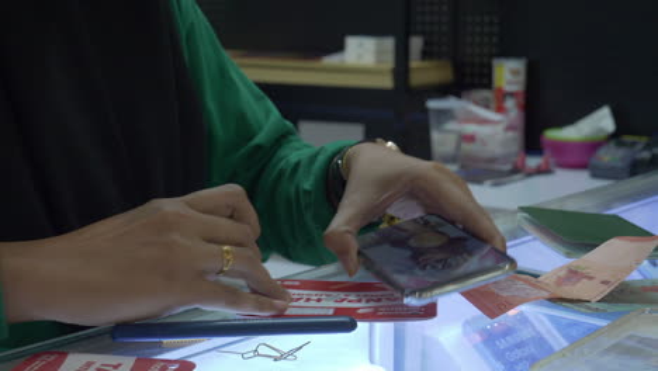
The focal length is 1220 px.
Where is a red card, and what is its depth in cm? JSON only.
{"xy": [352, 301], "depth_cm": 91.1}
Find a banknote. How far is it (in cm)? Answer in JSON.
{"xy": [506, 294], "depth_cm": 91.8}
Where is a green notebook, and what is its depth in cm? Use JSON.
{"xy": [581, 229], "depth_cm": 107.0}
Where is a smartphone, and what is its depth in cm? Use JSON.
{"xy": [430, 259], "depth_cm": 91.9}
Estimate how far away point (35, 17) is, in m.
1.022
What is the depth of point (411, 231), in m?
0.976
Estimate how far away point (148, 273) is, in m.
0.831
